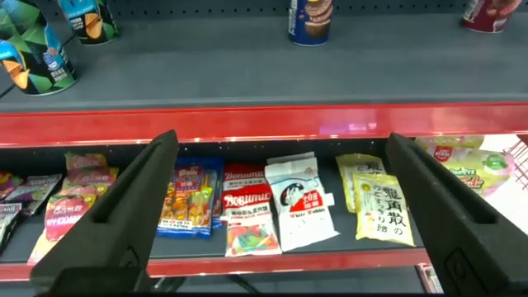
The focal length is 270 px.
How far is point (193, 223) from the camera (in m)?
0.632
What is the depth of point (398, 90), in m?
0.327
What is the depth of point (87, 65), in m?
0.394
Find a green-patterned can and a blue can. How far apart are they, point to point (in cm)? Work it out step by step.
Green-patterned can: pixel (35, 62), depth ≈ 31.1 cm
Blue can: pixel (303, 15), depth ≈ 40.3 cm
Difference across the image ≈ 33.8 cm
Depth difference = 40.3 − 31.1 = 9.2 cm
Distance = √(difference across the image² + depth difference²) = √(33.8² + 9.2²) = 35.0 cm
